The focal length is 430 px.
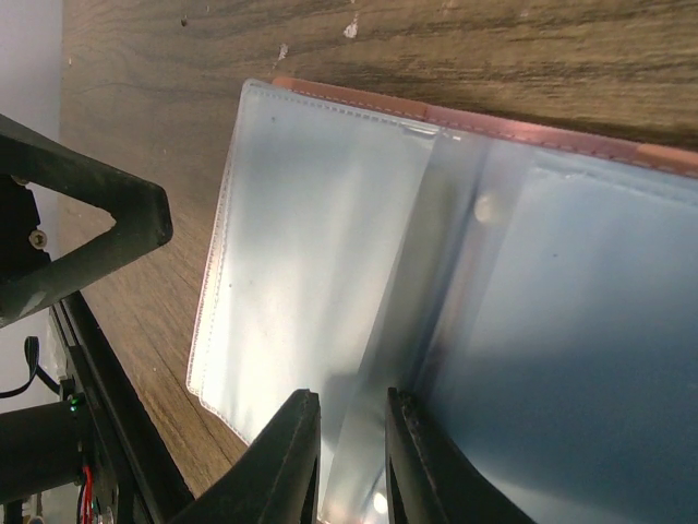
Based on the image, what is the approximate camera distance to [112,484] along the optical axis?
0.898 ft

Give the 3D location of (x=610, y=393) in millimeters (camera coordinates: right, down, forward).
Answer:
(41, 20, 65)

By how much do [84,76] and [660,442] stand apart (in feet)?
1.475

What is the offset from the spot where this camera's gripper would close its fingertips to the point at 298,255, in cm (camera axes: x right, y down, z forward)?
(-1.4, -3.6, 1.6)

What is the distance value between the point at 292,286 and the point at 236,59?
99mm

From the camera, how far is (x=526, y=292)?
0.073 m

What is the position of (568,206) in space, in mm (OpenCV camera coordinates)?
(36, -9, 68)

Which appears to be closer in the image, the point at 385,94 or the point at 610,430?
the point at 610,430

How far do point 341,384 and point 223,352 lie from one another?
0.173 ft

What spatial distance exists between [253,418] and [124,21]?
27.2 cm

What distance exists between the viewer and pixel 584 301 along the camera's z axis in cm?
6.7

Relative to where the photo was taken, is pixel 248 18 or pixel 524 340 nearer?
pixel 524 340

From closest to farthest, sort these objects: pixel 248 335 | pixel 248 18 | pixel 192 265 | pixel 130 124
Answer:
pixel 248 335, pixel 248 18, pixel 192 265, pixel 130 124

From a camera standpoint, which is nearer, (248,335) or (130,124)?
(248,335)

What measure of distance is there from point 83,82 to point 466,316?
16.51 inches

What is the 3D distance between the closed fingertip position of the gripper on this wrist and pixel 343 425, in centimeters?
0.9

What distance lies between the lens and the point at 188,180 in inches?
7.71

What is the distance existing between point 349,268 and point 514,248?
3.8 centimetres

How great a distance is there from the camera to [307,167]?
108 millimetres

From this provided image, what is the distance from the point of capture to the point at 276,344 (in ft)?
0.390

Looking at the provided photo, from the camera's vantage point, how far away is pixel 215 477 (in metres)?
0.182

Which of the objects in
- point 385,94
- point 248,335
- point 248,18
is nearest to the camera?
point 385,94

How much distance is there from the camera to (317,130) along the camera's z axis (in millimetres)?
106

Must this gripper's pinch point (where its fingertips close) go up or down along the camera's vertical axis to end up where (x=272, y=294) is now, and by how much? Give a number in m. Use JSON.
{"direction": "up", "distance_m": 0.025}

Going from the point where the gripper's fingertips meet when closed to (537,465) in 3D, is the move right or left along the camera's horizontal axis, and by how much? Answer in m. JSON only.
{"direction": "right", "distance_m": 0.031}

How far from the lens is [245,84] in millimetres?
143

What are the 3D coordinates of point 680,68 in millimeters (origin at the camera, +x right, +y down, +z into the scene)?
(48, -28, 60)
